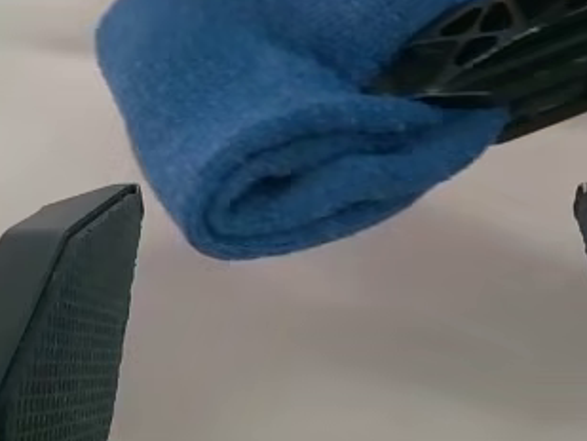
The sock at (x=291, y=56) — depth?
(a) 0.169 m
(b) 0.078 m

a

Give the depth of pixel (x=346, y=139) relative to the camera.
(a) 0.235 m
(b) 0.157 m

b

I need to know: is pixel (x=323, y=217) over 0.4 m from the camera?
(a) No
(b) Yes

a

